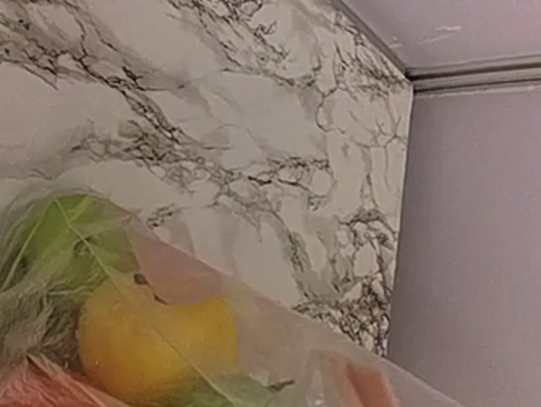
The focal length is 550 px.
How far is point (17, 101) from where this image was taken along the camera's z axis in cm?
30.7

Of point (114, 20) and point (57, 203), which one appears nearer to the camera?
point (57, 203)

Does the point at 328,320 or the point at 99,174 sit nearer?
the point at 99,174

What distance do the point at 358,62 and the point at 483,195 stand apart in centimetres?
23.6

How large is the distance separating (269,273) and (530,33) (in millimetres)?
428

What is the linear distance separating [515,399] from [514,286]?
0.14 meters

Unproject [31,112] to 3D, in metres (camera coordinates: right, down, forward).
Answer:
(-0.148, -0.056, 0.315)

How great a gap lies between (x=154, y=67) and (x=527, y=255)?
48.3cm

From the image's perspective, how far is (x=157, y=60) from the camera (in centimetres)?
39.3

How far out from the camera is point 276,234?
496mm

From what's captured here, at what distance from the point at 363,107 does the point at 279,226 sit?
0.21m

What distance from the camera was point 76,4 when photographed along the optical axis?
0.34 metres

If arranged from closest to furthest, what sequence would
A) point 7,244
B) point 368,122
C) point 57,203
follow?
point 7,244 < point 57,203 < point 368,122

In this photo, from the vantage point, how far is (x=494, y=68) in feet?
2.22

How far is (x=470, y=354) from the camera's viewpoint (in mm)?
624

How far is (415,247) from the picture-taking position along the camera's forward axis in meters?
0.71

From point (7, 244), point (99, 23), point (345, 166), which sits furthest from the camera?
point (345, 166)

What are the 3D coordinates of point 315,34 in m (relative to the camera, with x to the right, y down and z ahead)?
(0.043, -0.174, 0.548)

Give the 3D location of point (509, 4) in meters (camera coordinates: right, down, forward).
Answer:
(0.262, -0.230, 0.549)

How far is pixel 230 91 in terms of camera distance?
45.2 cm

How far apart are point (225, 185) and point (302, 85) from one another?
0.15 m

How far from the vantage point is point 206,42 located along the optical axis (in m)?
0.43

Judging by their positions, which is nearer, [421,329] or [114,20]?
[114,20]
